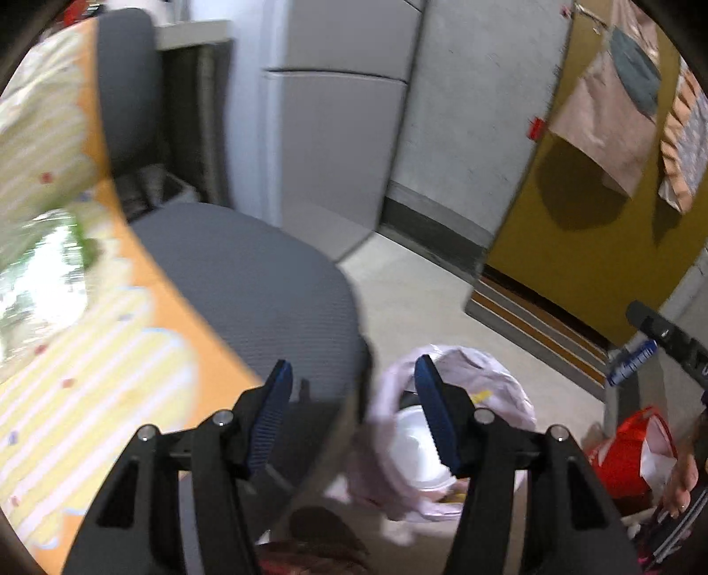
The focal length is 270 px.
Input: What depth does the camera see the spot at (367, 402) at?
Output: Roughly 33.3 cm
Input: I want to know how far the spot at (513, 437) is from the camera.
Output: Roughly 6.3 cm
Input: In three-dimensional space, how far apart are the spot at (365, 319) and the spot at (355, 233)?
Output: Roughly 31.2 cm
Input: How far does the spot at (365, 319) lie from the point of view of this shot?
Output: Roughly 78.6 cm
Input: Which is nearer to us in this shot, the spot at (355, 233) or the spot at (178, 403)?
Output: The spot at (178, 403)
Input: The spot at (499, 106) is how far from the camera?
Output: Roughly 58.4 cm
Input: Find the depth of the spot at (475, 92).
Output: Roughly 59.6 cm
